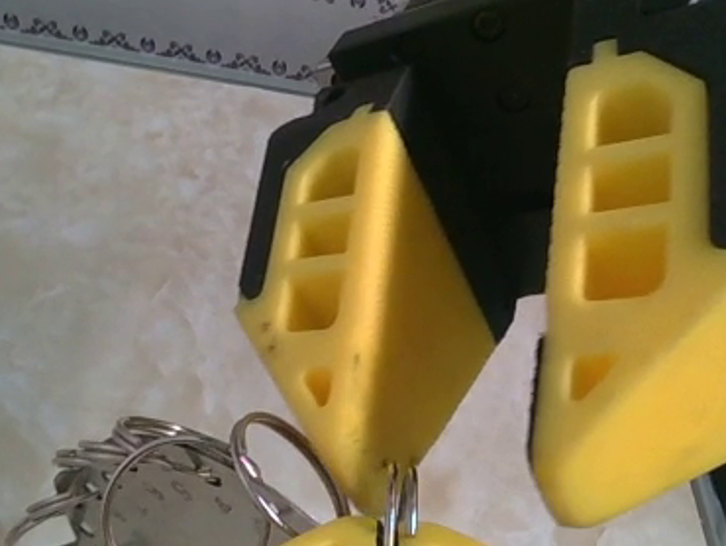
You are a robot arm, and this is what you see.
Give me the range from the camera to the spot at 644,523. 0.413 meters.
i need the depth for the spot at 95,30 0.693 meters.
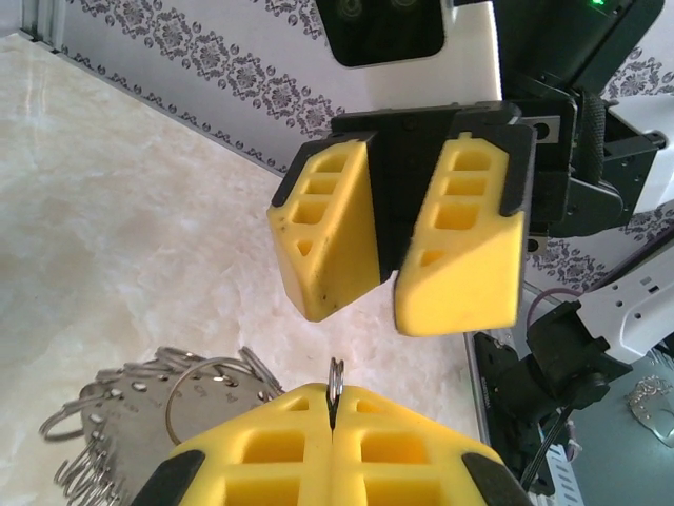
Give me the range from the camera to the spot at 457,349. 0.532 meters.
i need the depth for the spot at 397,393 0.429 meters.
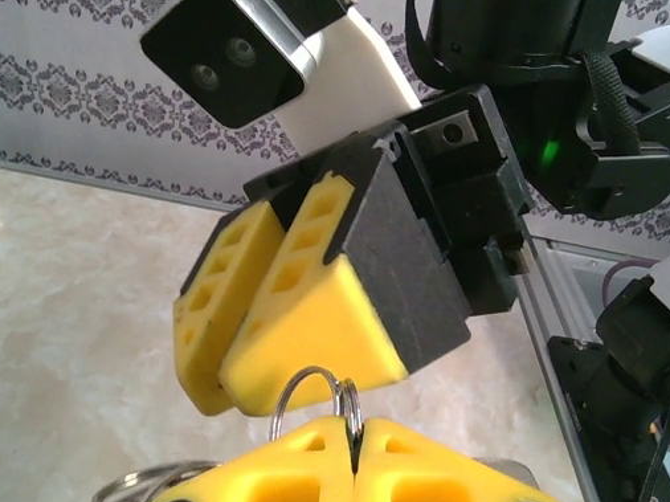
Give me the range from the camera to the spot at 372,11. 0.592 meters.
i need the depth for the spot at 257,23 0.142 meters.
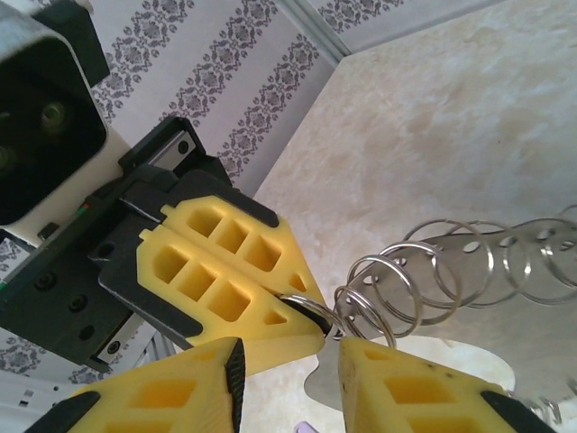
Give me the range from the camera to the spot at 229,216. 0.123 meters.
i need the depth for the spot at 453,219 0.350 meters.
